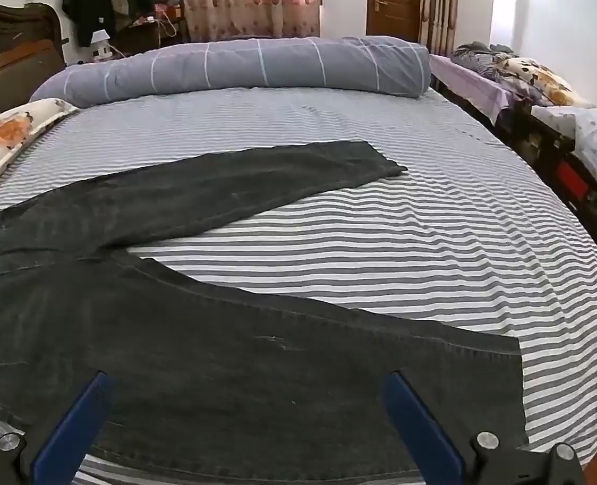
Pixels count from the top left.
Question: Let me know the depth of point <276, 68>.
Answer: 39.9 inches

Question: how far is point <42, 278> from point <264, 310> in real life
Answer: 12.8 inches

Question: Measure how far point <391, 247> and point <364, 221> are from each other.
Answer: 2.5 inches

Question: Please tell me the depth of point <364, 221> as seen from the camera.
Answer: 19.0 inches

